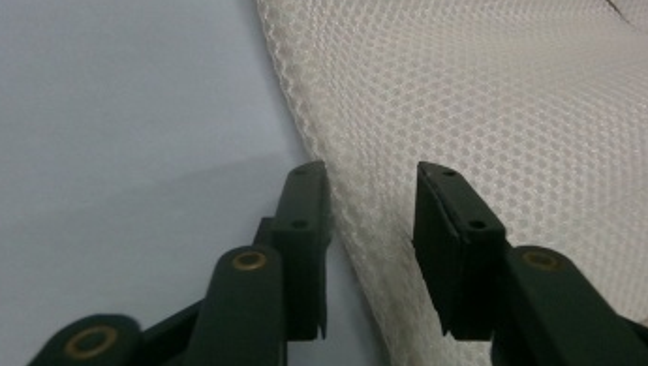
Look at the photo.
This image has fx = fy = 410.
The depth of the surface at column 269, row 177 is 4.6 inches.
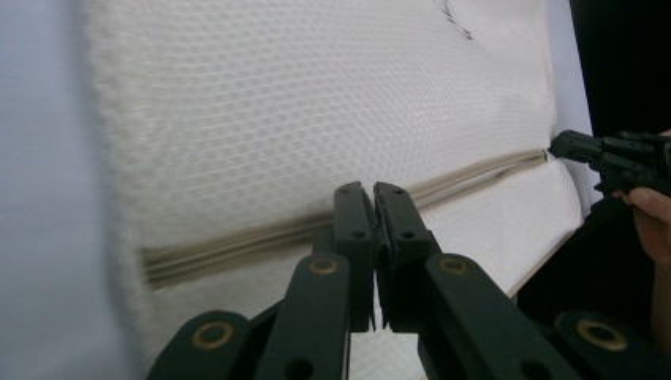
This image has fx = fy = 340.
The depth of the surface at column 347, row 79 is 6.6 inches.
